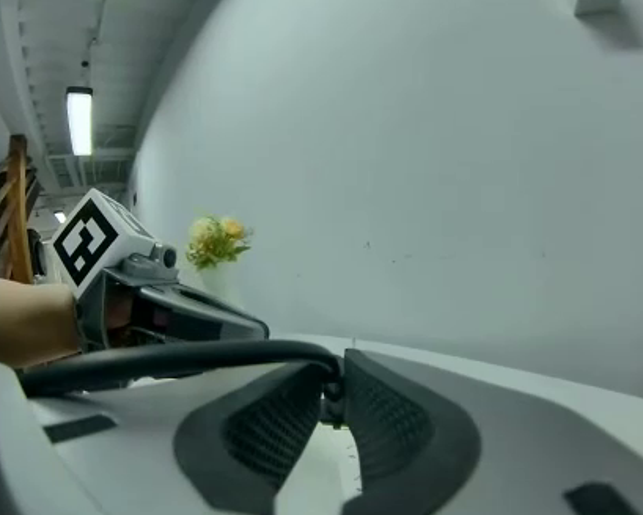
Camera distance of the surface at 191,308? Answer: I'd estimate 16.9 cm.
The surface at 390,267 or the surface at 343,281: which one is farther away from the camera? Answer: The surface at 343,281 is deeper.
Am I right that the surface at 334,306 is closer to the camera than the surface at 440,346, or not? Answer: No
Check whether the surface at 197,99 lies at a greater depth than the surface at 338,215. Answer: Yes
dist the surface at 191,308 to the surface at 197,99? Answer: approx 125.6 cm
